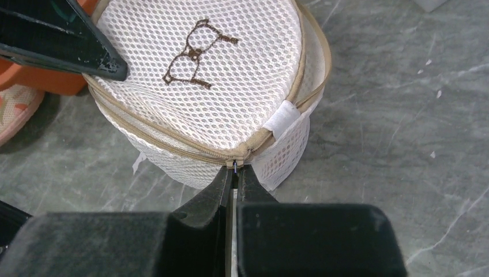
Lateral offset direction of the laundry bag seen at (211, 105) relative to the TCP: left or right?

left

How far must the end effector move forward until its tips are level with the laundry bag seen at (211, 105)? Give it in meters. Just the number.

0.036

